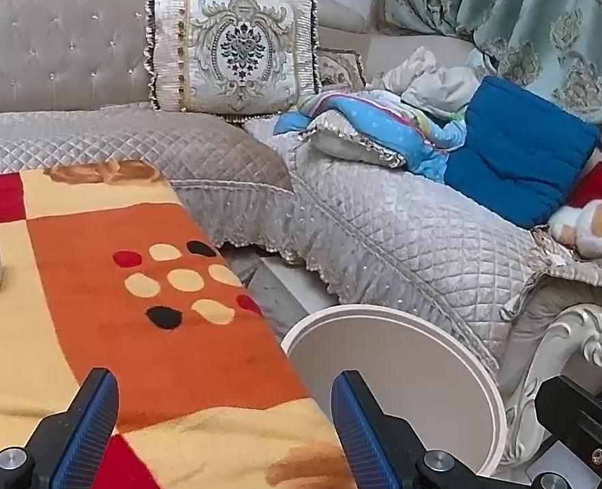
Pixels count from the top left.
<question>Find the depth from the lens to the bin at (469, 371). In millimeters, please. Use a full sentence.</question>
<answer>Measured from the camera, the bin at (469, 371) is 468 mm away.</answer>
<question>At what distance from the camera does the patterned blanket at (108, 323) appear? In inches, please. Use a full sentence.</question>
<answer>The patterned blanket at (108, 323) is at a depth of 11.8 in.</answer>
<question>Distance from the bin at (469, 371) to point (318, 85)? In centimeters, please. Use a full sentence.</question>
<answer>As the crow flies, point (318, 85) to the bin at (469, 371) is 150.5 cm.</answer>
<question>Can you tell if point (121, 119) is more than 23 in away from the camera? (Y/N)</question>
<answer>Y</answer>
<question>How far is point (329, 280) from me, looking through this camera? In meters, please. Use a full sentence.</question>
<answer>From the viewpoint of this photo, point (329, 280) is 1.183 m away.</answer>
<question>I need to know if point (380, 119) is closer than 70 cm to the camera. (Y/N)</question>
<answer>N</answer>
